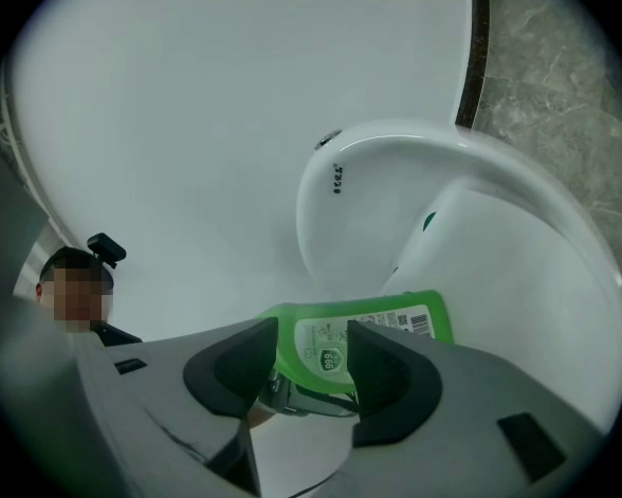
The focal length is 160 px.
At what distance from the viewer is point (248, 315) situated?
0.86 meters

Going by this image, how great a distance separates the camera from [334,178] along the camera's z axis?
216 millimetres

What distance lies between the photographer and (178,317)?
81.5 centimetres

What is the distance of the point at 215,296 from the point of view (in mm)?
914

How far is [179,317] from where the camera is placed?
32.17 inches
